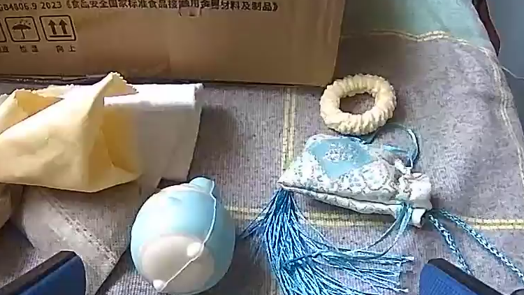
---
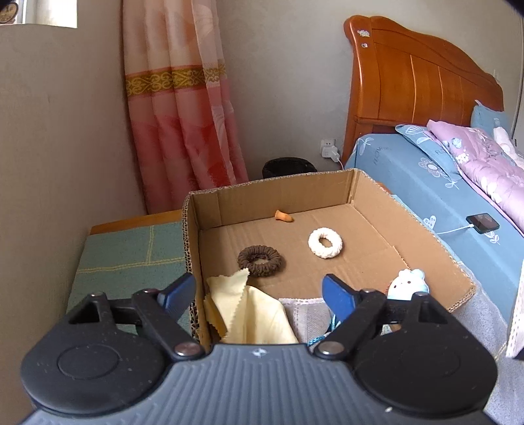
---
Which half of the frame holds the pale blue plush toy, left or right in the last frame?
right
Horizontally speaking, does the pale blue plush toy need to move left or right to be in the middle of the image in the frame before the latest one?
right
